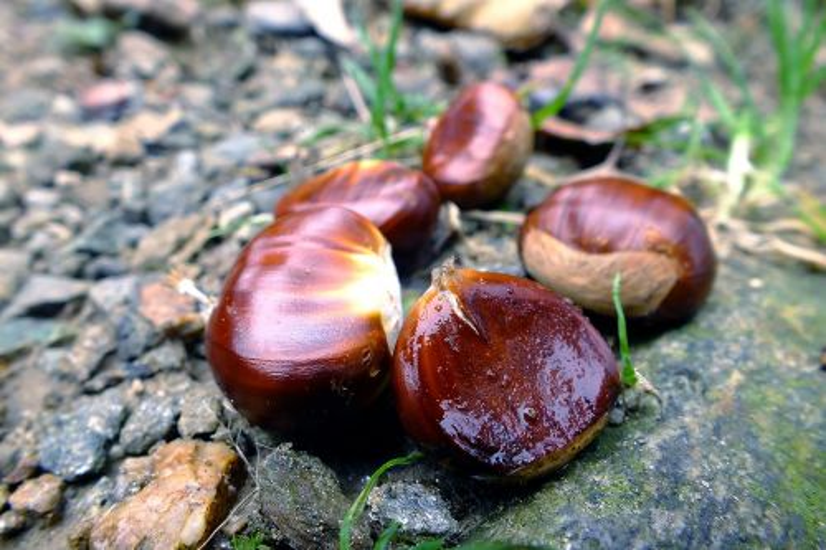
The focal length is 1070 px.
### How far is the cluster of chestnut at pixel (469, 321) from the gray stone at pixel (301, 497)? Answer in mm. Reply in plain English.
Just about 31 mm.

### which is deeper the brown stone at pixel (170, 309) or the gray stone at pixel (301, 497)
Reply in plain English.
The brown stone is further.

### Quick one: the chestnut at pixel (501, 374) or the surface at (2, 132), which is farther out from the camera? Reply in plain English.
The surface at (2, 132) is the more distant one.

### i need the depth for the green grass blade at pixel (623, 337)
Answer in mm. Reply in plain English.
149 mm or so.

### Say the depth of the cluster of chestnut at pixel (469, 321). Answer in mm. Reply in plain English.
136 mm from the camera.

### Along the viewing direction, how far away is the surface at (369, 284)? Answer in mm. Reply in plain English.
It's about 145 mm away.

